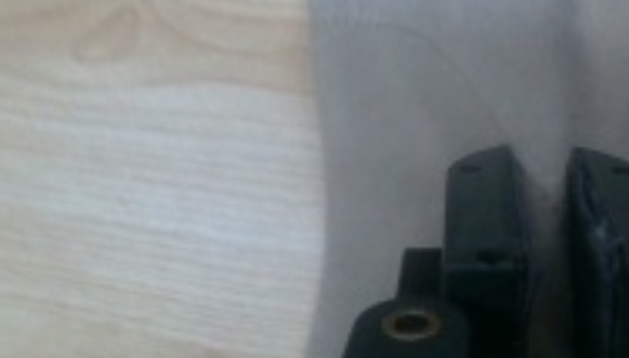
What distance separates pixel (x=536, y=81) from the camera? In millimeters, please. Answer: Estimated at 112 millimeters.
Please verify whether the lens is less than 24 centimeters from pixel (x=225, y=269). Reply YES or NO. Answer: YES
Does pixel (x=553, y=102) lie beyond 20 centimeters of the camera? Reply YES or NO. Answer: NO
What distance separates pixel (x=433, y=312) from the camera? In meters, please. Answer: Roughly 0.07 meters from the viewpoint.
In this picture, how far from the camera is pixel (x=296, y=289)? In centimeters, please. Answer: 12 centimeters or so.
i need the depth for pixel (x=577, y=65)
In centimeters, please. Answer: It's about 11 centimeters away.
